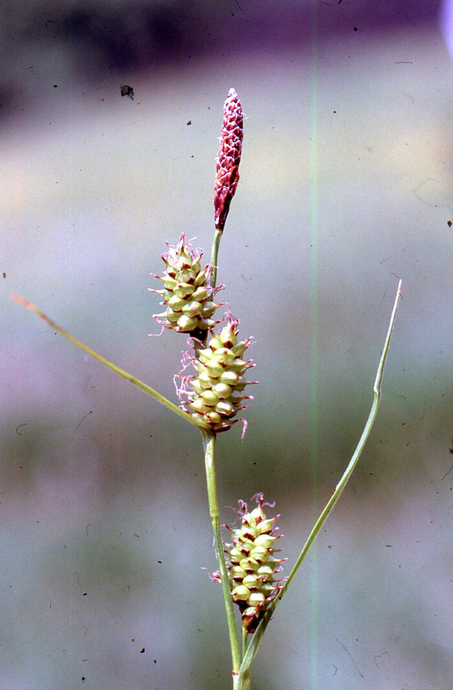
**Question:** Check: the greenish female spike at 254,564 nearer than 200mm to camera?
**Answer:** yes

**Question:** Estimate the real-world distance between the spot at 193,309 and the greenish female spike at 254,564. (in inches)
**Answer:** about 1.2in

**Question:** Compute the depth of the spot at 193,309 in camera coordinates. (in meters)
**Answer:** about 0.096m

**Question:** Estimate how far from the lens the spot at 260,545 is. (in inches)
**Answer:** about 3.9in

